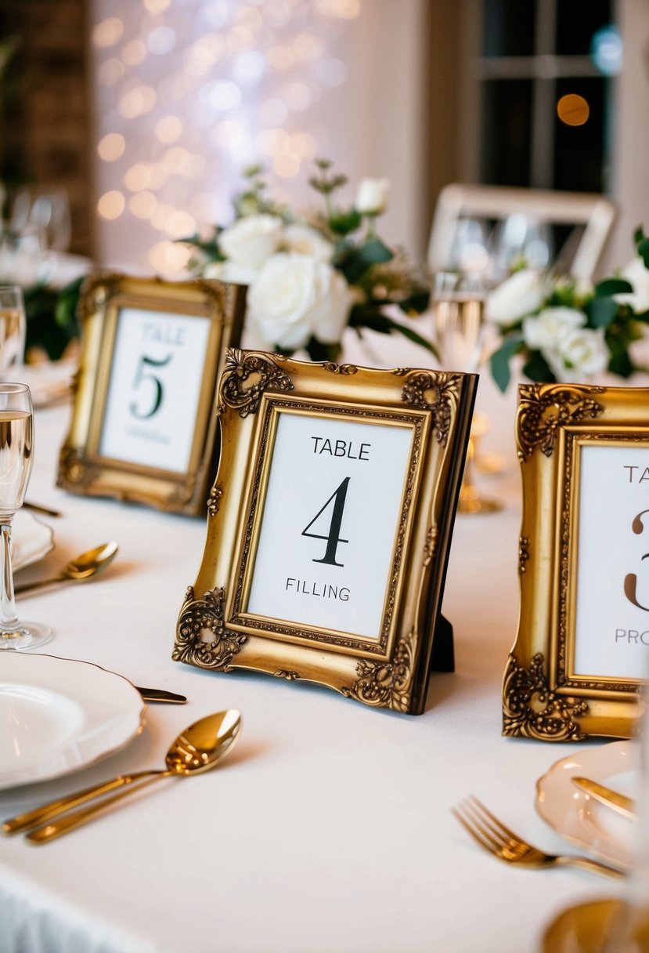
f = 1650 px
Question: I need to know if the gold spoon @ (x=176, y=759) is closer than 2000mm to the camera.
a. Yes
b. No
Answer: a

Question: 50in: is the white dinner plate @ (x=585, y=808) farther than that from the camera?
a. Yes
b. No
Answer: b

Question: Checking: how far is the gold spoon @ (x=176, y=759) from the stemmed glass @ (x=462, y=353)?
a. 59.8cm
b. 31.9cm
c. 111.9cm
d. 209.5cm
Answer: a

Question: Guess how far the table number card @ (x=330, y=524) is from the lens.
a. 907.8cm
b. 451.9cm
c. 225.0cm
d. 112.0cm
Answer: d

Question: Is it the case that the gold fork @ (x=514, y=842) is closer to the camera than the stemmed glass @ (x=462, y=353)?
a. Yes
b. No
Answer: a

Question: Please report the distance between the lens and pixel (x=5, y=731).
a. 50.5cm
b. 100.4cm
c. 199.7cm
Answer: b

